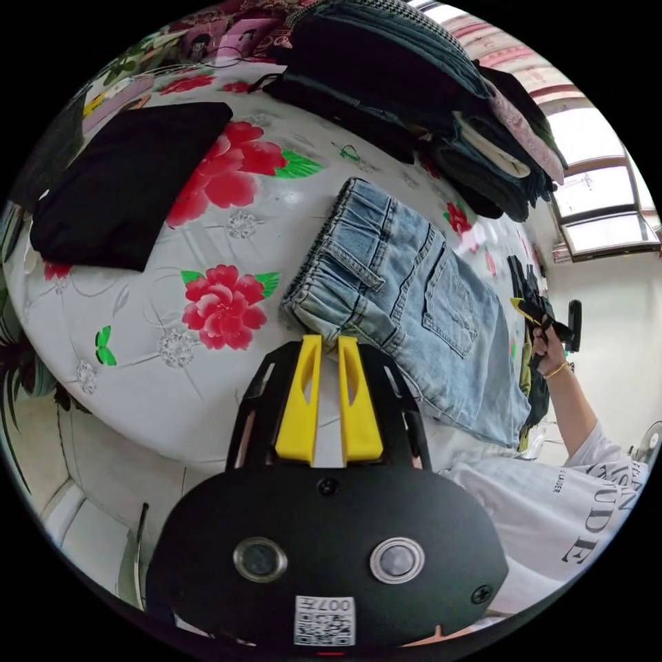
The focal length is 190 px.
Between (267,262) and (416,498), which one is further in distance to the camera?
(267,262)

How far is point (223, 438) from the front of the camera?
5.55 inches

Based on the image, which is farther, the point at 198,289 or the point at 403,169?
the point at 403,169

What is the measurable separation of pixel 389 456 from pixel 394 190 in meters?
0.347

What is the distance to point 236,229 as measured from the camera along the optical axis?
0.505 ft

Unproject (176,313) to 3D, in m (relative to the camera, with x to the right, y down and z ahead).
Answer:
(-0.133, -0.020, 0.131)

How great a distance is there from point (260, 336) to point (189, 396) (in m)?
0.082

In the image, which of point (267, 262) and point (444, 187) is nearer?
point (267, 262)

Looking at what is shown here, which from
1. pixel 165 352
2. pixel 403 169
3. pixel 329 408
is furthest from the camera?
pixel 403 169

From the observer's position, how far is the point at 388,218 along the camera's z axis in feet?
0.551

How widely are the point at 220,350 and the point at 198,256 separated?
88mm

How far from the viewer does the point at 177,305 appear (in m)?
0.131

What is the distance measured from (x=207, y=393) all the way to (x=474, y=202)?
68.5 centimetres

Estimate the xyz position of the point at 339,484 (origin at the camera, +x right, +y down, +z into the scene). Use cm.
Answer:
(0.1, 4.3, 4.7)

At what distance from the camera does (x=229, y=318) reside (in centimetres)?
15.1

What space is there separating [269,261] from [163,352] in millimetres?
125

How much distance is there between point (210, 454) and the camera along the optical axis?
13.4 cm

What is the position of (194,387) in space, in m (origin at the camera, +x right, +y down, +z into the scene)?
(-0.117, 0.042, 0.133)

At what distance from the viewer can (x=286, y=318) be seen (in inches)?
6.81

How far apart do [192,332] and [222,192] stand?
144mm

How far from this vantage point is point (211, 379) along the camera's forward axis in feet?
0.462

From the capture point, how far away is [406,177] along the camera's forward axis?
0.890 feet

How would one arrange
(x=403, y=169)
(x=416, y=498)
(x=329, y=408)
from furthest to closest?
(x=403, y=169) > (x=329, y=408) > (x=416, y=498)
